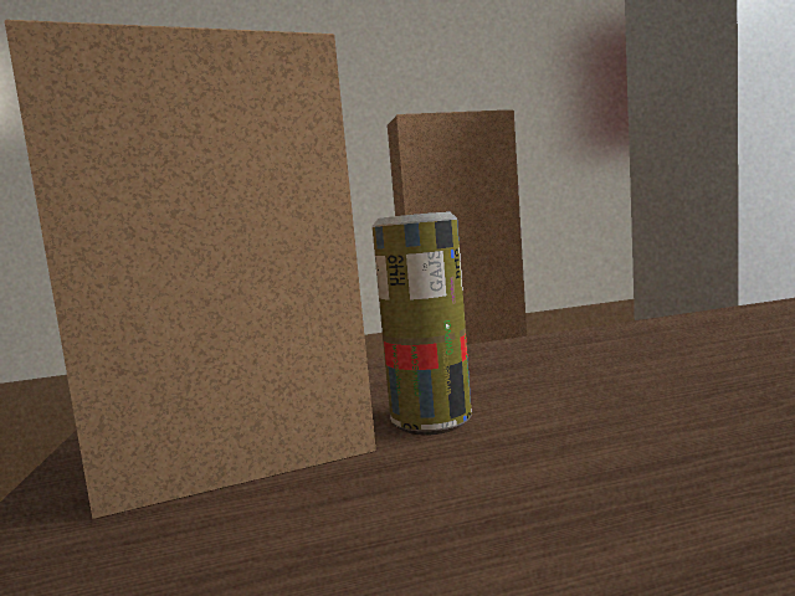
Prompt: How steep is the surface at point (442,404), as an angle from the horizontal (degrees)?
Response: 90

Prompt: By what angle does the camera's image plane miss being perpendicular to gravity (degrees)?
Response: 83

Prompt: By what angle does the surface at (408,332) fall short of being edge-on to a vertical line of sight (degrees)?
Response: 0

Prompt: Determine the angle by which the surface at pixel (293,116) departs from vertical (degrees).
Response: 0

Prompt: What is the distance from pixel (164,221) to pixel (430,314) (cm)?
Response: 15.0

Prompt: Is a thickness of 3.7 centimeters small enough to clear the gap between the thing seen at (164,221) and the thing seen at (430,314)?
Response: no

